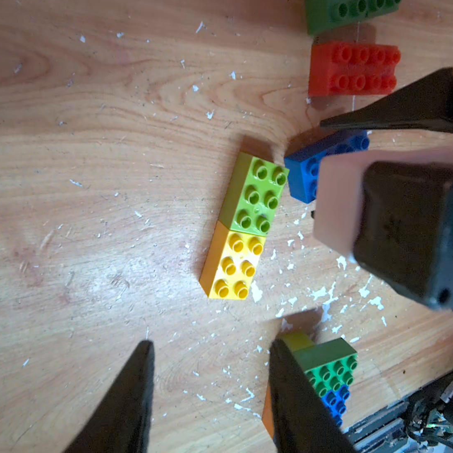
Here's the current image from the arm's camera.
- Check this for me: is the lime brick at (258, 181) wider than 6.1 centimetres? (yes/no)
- no
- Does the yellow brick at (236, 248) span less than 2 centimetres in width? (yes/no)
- no
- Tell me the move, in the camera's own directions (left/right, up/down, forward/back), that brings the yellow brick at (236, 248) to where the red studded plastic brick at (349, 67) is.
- 7.7 centimetres right, 11.5 centimetres up and 0.1 centimetres forward
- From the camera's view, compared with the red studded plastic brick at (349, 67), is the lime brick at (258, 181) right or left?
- left
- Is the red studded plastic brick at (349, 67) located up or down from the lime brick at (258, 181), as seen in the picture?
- up
